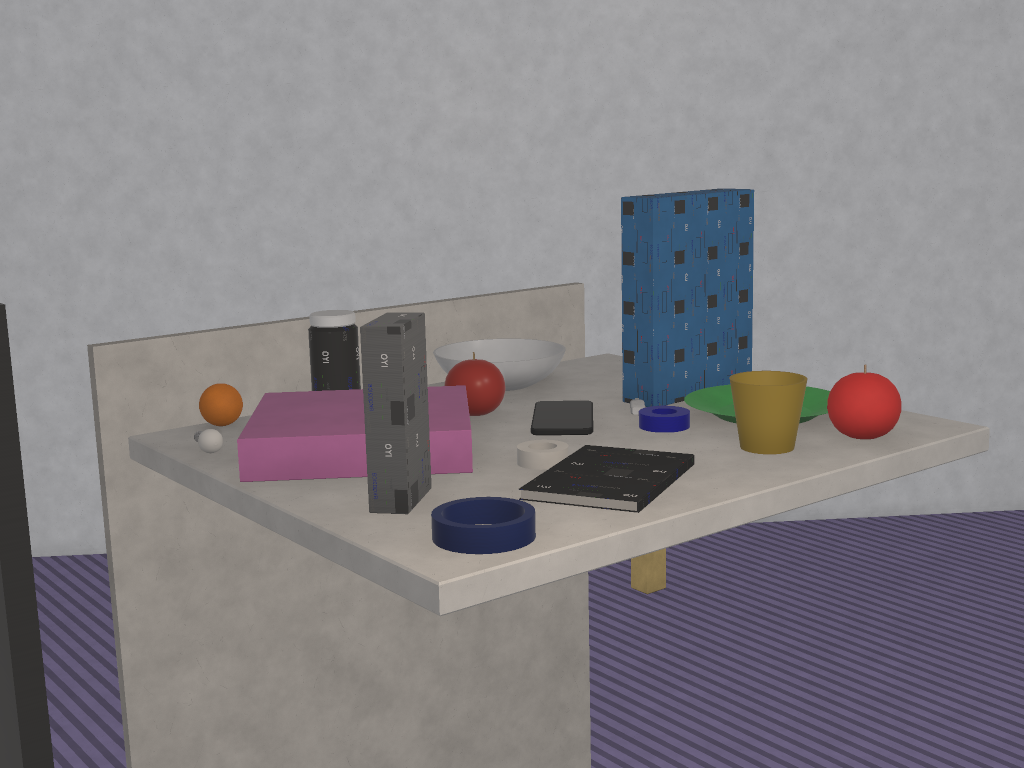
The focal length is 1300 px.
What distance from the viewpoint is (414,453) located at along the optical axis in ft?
4.176

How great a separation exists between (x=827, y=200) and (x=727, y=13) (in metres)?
0.626

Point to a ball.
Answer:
[220, 404]

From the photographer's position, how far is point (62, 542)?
3912 millimetres

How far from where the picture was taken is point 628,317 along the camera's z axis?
5.522 ft

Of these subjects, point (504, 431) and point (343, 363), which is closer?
point (504, 431)

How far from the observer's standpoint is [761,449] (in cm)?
143.9

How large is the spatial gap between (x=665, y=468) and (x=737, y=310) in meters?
0.471

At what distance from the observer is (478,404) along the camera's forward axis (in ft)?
5.330

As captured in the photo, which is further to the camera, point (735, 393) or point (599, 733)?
point (599, 733)

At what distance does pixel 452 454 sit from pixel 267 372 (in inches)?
19.00

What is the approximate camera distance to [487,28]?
3.701m

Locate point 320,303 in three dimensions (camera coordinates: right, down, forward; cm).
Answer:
(-56.5, -23.7, 382.4)

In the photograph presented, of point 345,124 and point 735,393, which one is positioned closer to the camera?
point 735,393

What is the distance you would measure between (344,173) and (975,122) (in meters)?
1.874

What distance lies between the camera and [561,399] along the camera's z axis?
1.741 meters

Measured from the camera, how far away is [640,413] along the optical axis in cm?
156.6

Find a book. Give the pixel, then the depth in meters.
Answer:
(608, 478), 1.320 meters

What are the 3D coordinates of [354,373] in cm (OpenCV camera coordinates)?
(-20.6, -1.4, 169.4)
